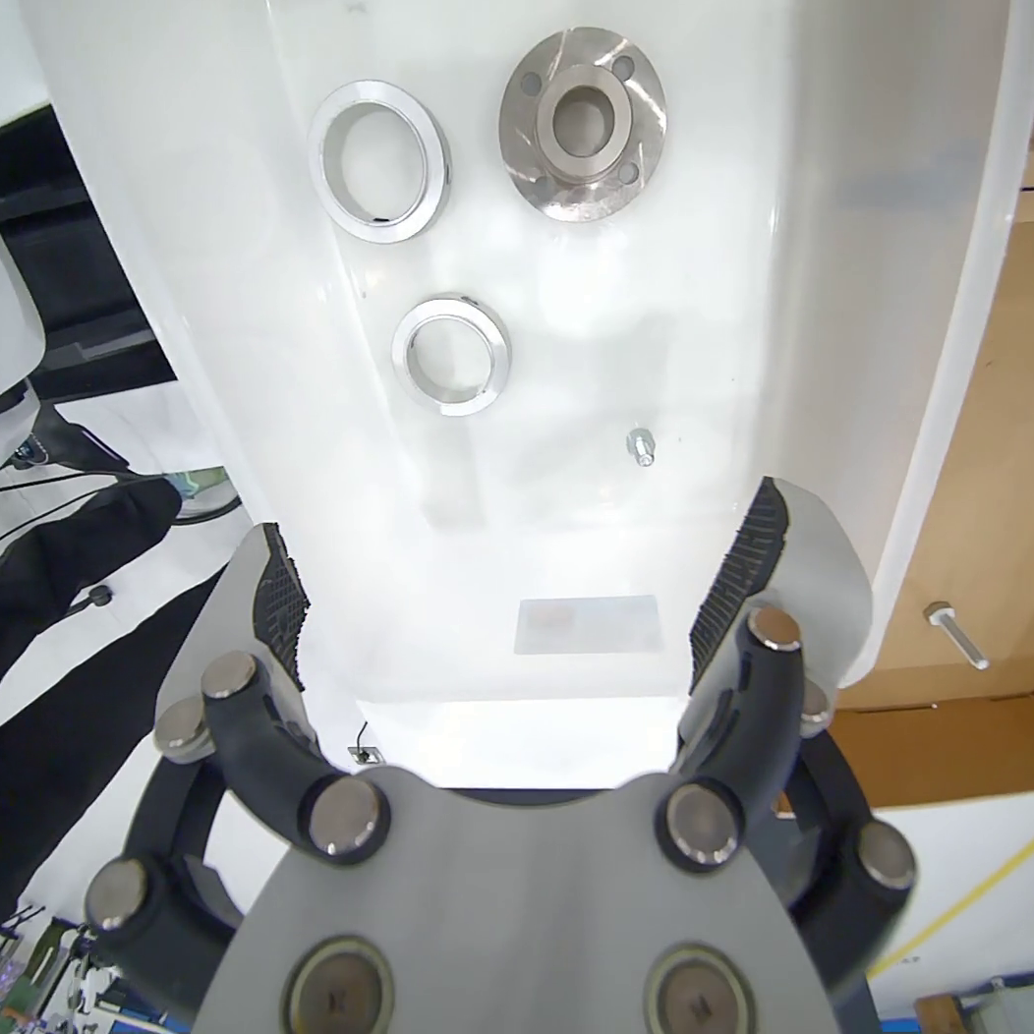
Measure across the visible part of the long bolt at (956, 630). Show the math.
True size: about 4.1 cm
Opposite edges: (930, 604), (989, 664)
Size in the image = sqrt((989 - 930)^2 + (664 - 604)^2) = 84 px
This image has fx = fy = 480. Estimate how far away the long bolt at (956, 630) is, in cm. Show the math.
Distance from the camera = focal length * true size / size in the image = 480 * 4.1 / 84 = 23.4 cm
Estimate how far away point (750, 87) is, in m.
0.148
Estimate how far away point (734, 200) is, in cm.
16.6
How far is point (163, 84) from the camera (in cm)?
16.0
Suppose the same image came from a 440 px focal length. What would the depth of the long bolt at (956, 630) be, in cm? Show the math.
Distance from the camera = focal length * true size / size in the image = 440 * 4.1 / 84 = 21.5 cm
